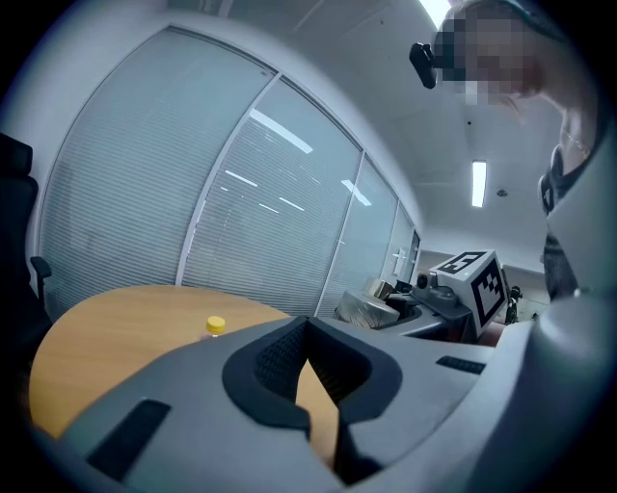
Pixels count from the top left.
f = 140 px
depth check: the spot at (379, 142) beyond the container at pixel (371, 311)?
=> Yes
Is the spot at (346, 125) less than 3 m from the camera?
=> Yes
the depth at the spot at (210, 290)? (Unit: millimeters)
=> That's 750 mm.
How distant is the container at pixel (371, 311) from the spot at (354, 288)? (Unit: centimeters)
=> Estimated: 161.7 cm.
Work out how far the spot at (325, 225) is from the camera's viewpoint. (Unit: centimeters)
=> It's 121.5 cm away.
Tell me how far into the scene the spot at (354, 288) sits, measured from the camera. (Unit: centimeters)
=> Depth: 161.0 cm.
